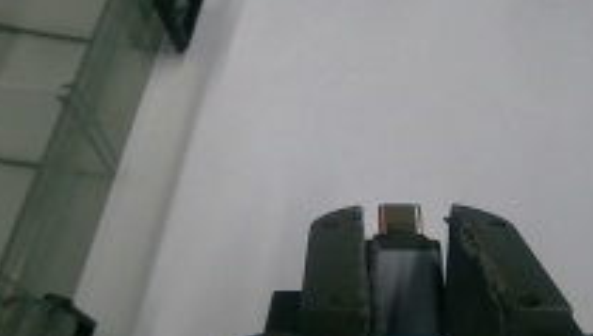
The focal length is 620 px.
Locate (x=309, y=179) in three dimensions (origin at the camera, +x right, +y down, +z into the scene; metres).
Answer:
(0.004, 0.004, 0.191)

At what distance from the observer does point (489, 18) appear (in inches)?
8.67

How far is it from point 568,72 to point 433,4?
0.177ft

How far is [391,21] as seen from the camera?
22.0 cm

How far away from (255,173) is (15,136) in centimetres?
6.7

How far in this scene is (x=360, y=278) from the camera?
0.081m

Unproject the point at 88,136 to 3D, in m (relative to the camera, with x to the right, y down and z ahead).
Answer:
(-0.054, -0.008, 0.167)

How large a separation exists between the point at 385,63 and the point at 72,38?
105 millimetres

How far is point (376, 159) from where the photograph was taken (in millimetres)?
194

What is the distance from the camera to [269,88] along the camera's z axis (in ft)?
0.679

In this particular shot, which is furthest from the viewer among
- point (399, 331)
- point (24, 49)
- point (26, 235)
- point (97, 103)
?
point (24, 49)

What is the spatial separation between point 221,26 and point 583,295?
14.7cm

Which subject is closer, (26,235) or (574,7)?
(26,235)

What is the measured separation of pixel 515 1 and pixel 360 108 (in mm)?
76

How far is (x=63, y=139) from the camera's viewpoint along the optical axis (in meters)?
0.152

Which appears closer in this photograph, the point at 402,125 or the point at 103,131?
the point at 103,131

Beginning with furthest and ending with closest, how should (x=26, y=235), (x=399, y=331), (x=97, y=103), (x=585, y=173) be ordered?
(x=585, y=173) > (x=97, y=103) > (x=26, y=235) > (x=399, y=331)

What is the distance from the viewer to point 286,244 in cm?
18.1

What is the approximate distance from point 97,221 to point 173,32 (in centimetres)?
6.4

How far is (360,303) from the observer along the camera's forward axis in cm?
7.4

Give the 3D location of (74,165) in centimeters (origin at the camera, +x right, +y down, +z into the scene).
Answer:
(-5.5, 0.0, 16.0)

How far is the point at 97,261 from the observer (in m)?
0.180
